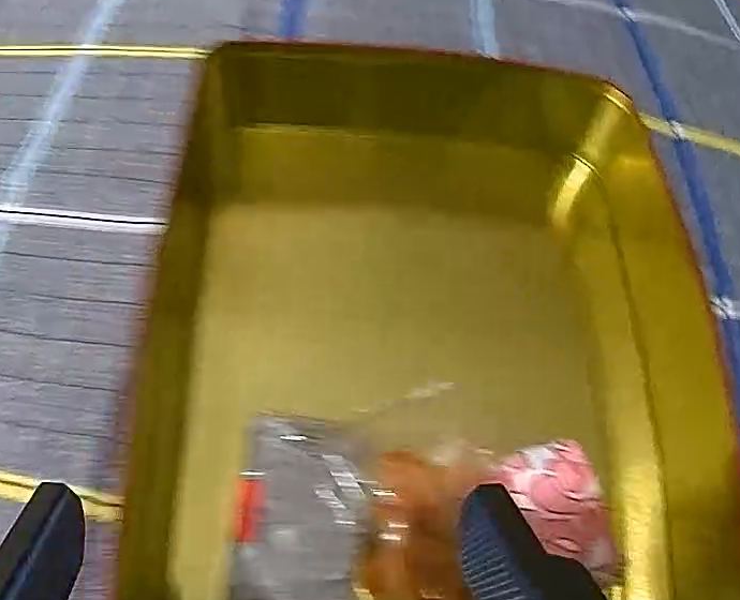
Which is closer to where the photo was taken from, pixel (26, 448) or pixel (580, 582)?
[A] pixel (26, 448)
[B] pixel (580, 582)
B
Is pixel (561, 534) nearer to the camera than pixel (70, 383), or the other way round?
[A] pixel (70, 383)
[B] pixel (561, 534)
B
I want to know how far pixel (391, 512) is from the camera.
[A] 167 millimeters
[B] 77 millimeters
A
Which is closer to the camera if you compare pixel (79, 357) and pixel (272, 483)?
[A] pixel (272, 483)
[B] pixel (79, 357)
A
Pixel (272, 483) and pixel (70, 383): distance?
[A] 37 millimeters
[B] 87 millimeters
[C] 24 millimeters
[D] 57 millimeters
B
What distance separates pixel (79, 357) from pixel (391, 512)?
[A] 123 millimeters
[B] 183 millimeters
A
